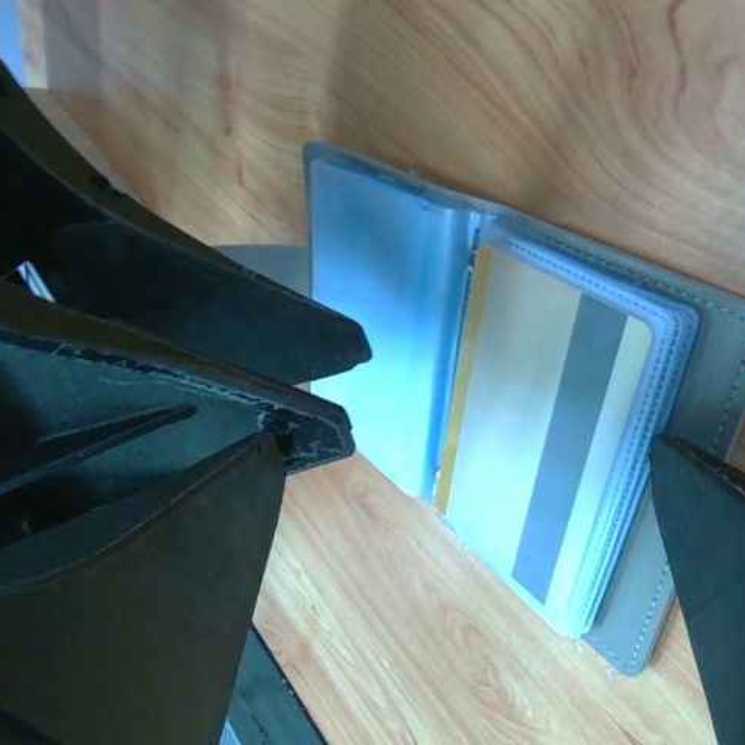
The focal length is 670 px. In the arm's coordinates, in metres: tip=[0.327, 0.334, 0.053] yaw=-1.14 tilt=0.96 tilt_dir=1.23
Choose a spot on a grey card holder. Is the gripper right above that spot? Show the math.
Grey card holder: pixel (396, 225)
Spot straight below the gripper: (531, 419)
Error right in the picture ≈ -0.049 m
Error up in the picture ≈ 0.047 m
Picture right, in the arm's axes = (cos(yaw), sin(yaw)) = (cos(-1.14), sin(-1.14)) = (0.418, -0.909)
Picture up, in the arm's axes = (-sin(yaw), cos(yaw)) = (0.909, 0.418)
Move = error right × picture right + error up × picture up = -0.049 × (0.418, -0.909) + 0.047 × (0.909, 0.418) = (0.022, 0.064) m
Target = tip + move = (0.327, 0.334) + (0.022, 0.064) = (0.349, 0.398) m
Distance to move = √(0.022² + 0.064²) = 0.068 m
Lined up (within 0.02 m)? 0.068 ≥ 0.02, so no
